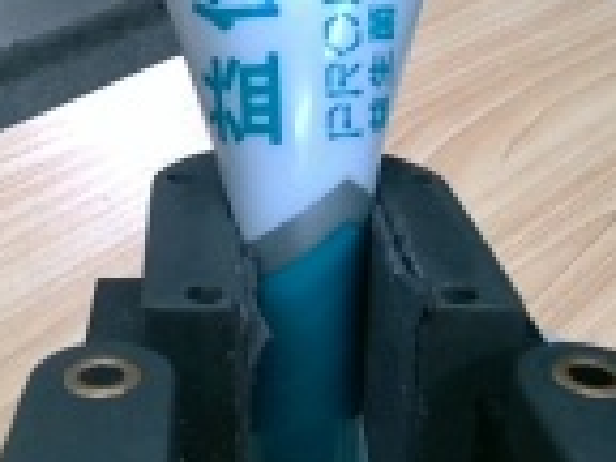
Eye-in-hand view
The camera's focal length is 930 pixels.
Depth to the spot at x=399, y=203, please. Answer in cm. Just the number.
9.4

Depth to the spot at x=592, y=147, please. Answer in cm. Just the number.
39.0

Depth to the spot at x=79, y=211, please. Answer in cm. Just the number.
33.5

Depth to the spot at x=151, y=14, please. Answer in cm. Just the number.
151.8

